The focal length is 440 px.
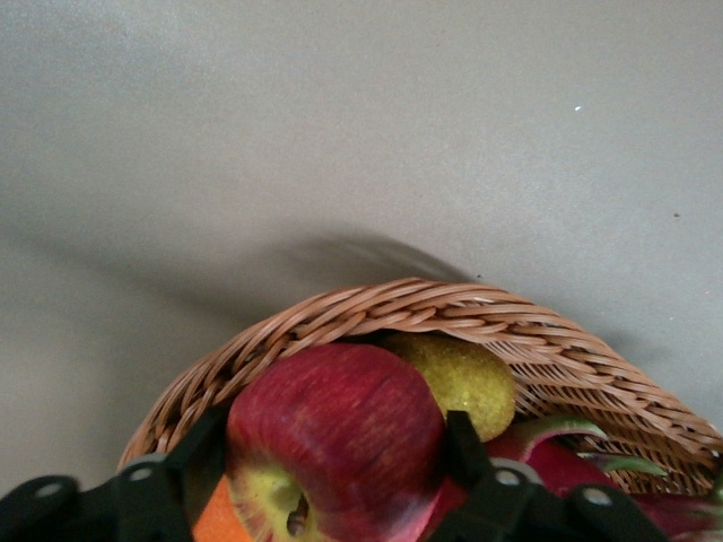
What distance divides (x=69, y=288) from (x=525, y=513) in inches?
8.31

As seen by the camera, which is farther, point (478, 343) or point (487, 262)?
point (487, 262)

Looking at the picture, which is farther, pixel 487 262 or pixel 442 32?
pixel 487 262

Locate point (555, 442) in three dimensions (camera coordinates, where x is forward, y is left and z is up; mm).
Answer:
(203, -89, -78)

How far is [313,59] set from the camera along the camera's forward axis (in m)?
0.189

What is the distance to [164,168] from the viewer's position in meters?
0.194

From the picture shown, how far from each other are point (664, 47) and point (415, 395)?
20.3 centimetres

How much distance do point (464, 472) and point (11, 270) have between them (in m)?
0.213

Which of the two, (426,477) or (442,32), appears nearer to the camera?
(426,477)

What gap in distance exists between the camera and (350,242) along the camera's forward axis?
21.4 cm

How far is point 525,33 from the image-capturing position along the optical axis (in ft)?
0.640

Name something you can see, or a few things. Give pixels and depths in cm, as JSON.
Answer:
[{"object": "small yellow-green fruit", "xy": [456, 378], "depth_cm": 17.2}, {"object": "red apple", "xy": [339, 440], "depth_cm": 11.8}]

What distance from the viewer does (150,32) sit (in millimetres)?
178

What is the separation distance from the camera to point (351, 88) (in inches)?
7.62

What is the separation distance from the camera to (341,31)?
18.7cm

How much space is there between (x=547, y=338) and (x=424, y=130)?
0.107 meters

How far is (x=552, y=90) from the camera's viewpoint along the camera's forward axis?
0.204 metres

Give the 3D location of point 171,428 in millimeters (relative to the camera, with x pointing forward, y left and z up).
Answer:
(161, 72, -56)
